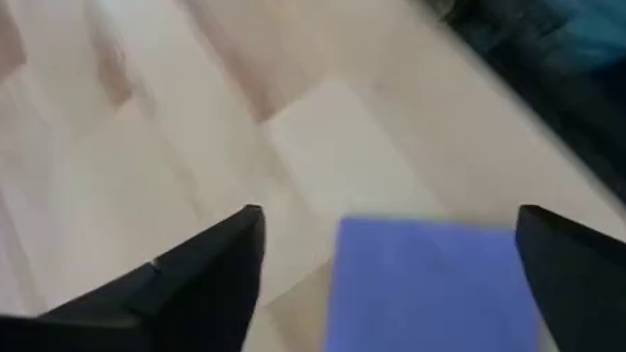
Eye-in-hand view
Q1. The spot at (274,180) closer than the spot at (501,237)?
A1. no

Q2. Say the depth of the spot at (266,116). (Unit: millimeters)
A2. roughly 199 mm

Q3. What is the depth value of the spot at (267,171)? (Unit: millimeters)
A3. roughly 191 mm

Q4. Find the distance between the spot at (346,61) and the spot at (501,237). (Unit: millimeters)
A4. roughly 100 mm

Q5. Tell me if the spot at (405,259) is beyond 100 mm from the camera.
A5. yes

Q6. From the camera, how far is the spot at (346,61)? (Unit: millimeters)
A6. roughly 196 mm

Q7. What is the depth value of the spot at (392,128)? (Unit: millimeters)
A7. roughly 180 mm

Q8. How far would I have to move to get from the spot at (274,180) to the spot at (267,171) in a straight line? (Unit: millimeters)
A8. roughly 6 mm

